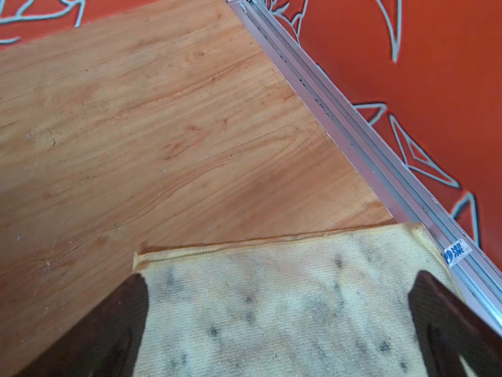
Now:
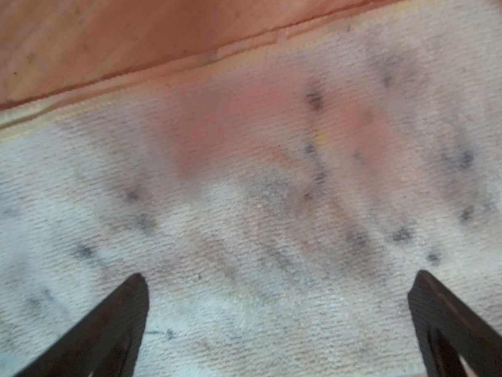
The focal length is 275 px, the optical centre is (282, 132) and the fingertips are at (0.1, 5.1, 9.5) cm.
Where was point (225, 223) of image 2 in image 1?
[292, 324]
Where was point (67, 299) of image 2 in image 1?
[194, 364]
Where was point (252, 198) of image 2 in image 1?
[307, 311]
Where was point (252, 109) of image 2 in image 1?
[312, 262]
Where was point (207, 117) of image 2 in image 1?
[291, 263]
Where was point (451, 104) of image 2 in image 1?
[398, 274]
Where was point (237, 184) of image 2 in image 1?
[301, 300]
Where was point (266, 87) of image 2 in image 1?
[318, 254]
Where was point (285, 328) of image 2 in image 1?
out of view
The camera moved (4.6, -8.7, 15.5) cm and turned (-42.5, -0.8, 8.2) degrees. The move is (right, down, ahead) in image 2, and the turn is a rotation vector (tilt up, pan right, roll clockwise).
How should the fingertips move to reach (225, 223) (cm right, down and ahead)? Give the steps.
In image 1: (292, 324)
Lens distortion: small, but non-square pixels can throw off triangulation
Depth by eye ≈ 12.3 cm
Right of the camera ≈ -2.5 cm
Down from the camera ≈ 3.8 cm
From the fingertips = (right, down, depth) - fingertips = (-2.5, 3.8, 12.3) - (0.1, 5.1, 9.5) = (-2.6, -1.3, 2.8) cm
Between the fingers? no
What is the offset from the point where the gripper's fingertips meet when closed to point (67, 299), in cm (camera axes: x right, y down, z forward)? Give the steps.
In image 1: (194, 364)
Lens distortion: small
With the camera's turn undone = (194, 364) rotated by (42.5, 0.8, -8.2) degrees = (232, 128)
Parallax in y = 128 - 299 = -171 px
Pixels from centre = 128 - 132 = -4 px
Depth = (focal length * move down - pixels from centre * move ahead) / parallax = (275 * (-8.7) - (-4) * 15.5) / (-171) = (-2392.5 - (-62)) / (-171) = -2330.5 / (-171) = 13.6 cm
Right of the camera ≈ -10.6 cm
Down from the camera ≈ 7.7 cm
From the fingertips = (right, down, depth) - fingertips = (-10.6, 7.7, 13.6) - (0.1, 5.1, 9.5) = (-10.7, 2.6, 4.1) cm
Between the fingers? no
